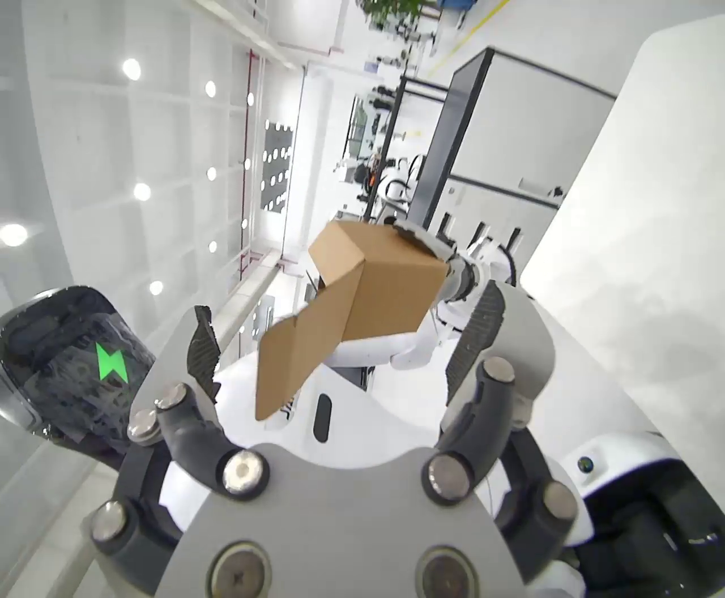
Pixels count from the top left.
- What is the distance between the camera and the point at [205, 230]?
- Around 5.674 metres.
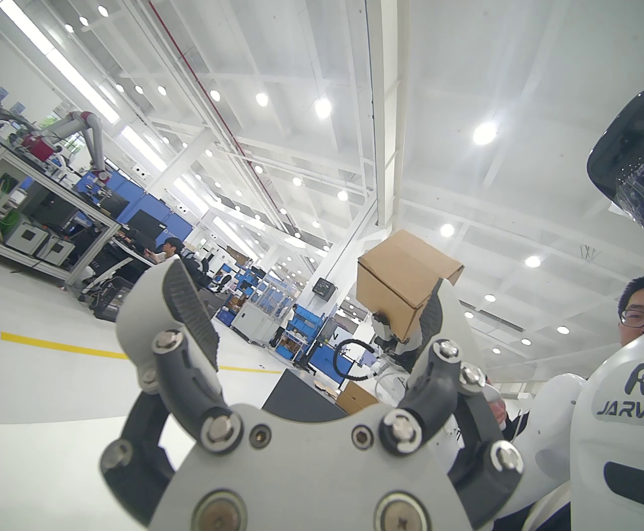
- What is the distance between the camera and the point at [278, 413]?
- Around 1.176 metres.
